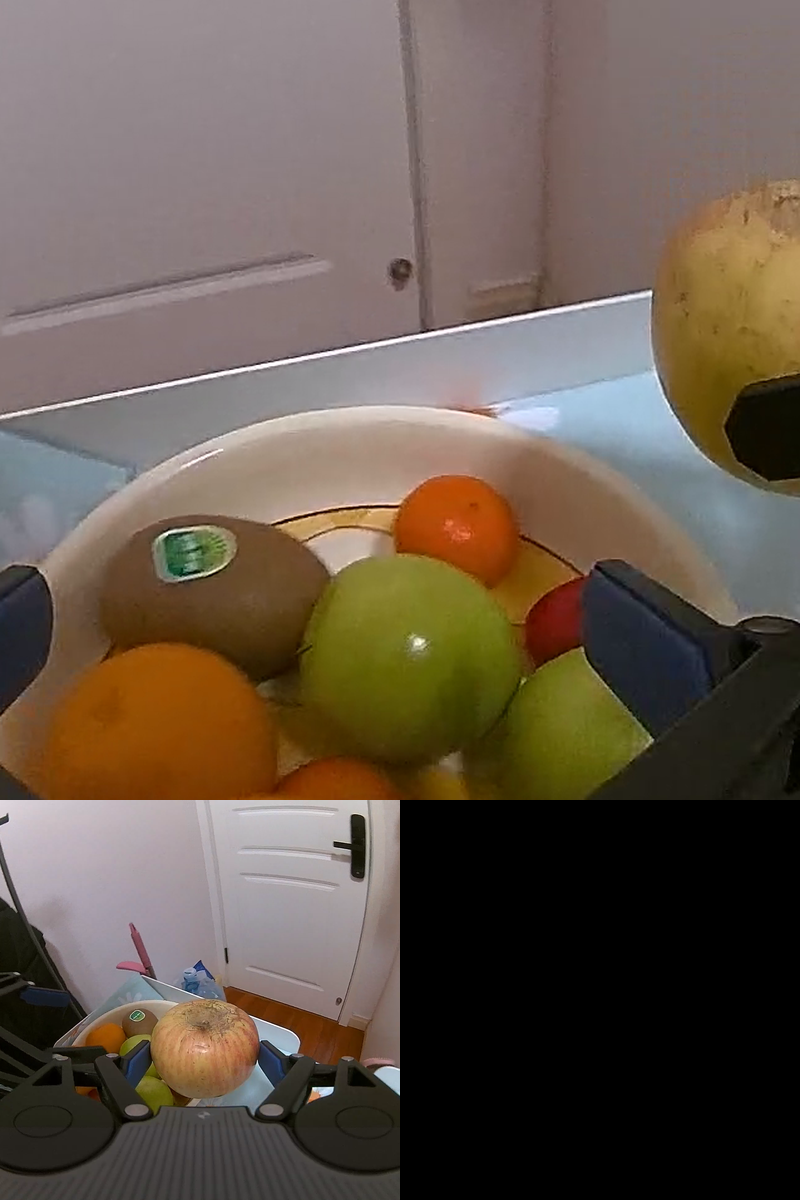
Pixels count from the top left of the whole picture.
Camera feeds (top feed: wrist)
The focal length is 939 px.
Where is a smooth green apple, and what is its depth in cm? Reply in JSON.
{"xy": [410, 671], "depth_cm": 20.7}
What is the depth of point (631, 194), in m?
1.050
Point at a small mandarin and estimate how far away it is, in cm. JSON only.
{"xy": [453, 526], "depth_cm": 25.9}
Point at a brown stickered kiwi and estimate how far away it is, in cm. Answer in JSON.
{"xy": [223, 593], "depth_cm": 24.1}
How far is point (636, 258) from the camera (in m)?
1.078
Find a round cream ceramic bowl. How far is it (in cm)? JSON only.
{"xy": [584, 514], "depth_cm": 26.9}
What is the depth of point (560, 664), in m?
0.208
